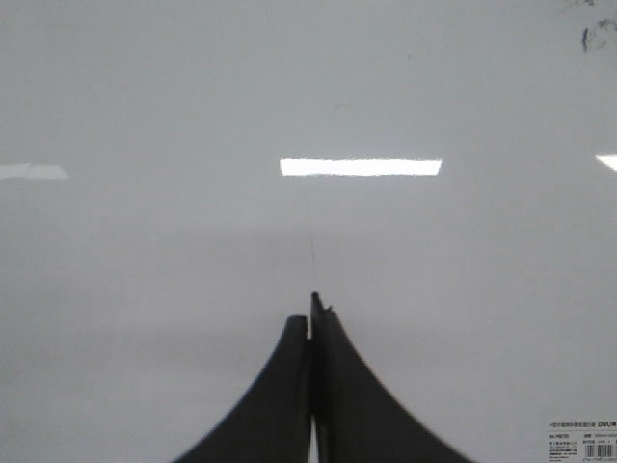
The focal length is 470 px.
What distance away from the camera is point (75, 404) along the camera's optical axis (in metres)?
0.328

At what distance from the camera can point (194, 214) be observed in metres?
0.318

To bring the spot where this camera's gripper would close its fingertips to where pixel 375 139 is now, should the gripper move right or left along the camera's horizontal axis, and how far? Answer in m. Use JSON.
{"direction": "right", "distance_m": 0.043}

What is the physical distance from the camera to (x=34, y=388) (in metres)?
0.329

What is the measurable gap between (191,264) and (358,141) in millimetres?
138

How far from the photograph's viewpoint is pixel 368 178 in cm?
31.1

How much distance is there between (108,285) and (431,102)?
0.246 m

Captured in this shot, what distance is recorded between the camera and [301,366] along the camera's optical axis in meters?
0.088

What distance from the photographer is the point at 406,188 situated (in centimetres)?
31.1

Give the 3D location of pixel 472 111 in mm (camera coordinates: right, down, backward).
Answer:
(108, -70, -307)

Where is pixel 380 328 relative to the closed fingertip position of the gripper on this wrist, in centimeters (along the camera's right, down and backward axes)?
(4.7, 4.0, -19.9)

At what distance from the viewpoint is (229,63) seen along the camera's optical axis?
0.313 meters

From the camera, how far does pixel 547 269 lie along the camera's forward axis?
31.0 cm

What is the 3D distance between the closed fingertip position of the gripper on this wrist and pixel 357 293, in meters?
0.202

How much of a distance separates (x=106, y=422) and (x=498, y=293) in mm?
278

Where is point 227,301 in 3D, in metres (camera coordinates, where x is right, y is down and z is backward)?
(-0.053, 0.054, -0.319)

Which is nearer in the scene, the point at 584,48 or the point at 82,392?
the point at 584,48

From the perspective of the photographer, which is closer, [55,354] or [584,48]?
[584,48]

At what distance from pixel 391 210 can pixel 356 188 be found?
2.8 cm

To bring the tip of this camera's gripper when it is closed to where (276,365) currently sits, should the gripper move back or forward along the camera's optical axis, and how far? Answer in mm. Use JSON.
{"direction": "back", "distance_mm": 28}

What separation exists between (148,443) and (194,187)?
0.178m

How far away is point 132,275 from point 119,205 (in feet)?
0.156

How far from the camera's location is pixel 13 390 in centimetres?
33.0

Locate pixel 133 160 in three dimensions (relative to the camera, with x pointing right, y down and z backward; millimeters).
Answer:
(-115, -40, -318)
